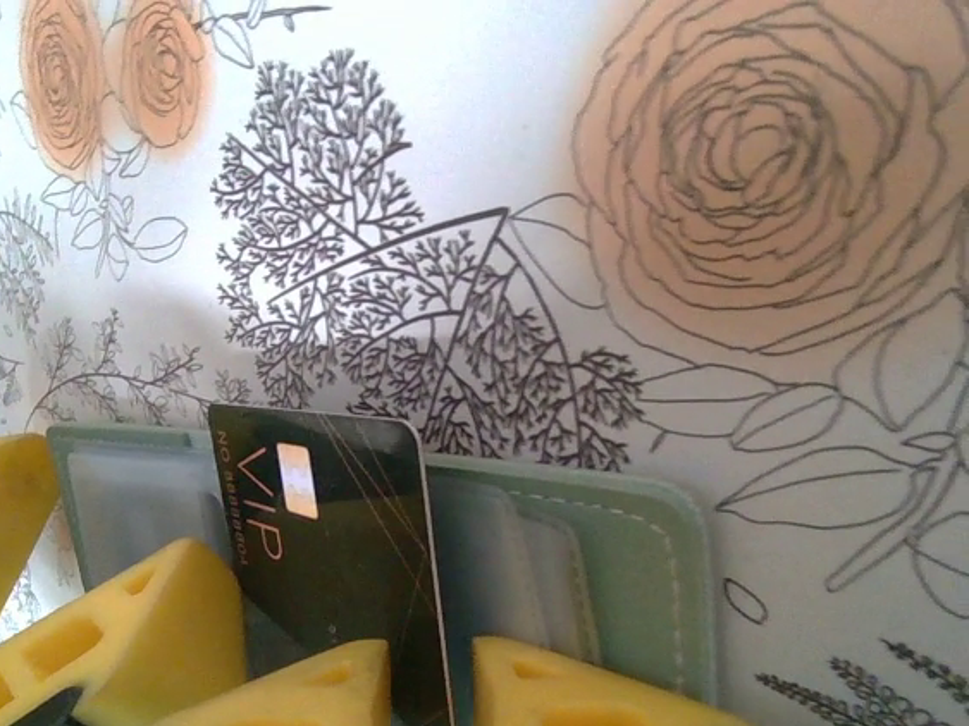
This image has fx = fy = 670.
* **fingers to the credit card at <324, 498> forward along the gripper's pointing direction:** 2.0 cm
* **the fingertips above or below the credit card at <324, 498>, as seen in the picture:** below
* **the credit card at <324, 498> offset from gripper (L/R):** 1.6 cm left
